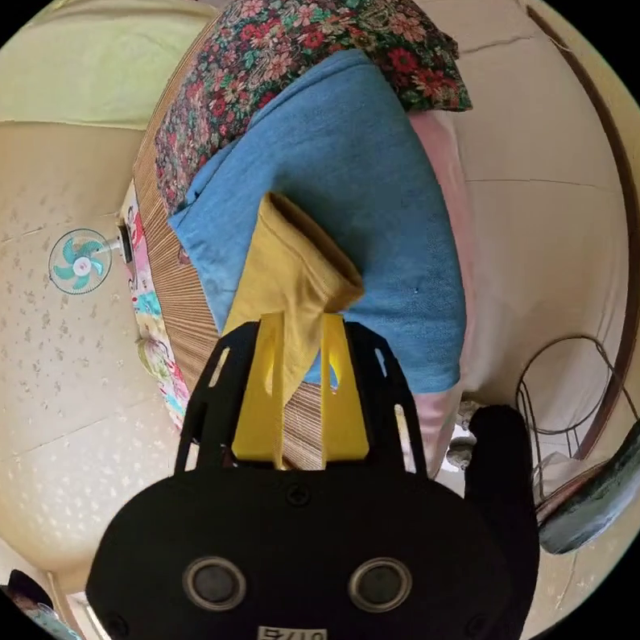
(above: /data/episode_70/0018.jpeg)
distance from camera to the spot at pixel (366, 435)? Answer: Maybe 6.5 centimetres.
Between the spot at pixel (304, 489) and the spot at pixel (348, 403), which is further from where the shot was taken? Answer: the spot at pixel (348, 403)
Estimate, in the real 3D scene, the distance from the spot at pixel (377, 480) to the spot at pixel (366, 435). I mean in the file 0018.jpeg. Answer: Approximately 1.8 centimetres.
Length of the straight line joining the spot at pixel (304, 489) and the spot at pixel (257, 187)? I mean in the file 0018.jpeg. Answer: Around 22.3 centimetres.
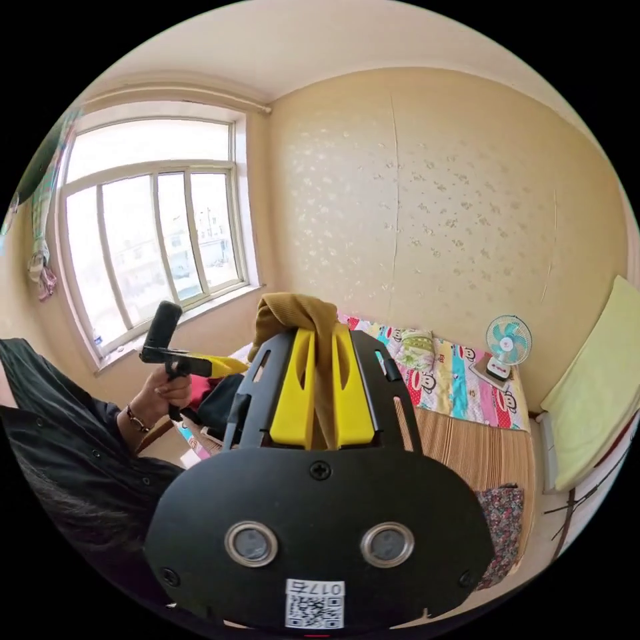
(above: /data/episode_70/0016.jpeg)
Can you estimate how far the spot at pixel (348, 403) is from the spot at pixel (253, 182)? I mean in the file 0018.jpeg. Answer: I'd say 20.6 centimetres.
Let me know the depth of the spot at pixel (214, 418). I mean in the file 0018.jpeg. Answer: Its depth is about 6.4 centimetres.
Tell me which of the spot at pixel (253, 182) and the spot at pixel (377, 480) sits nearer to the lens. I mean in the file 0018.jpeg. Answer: The spot at pixel (377, 480) is closest.
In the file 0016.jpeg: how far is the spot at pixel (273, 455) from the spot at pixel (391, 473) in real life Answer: That's roughly 3.6 centimetres.
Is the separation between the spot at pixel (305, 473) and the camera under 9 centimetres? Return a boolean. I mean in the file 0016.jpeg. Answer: True
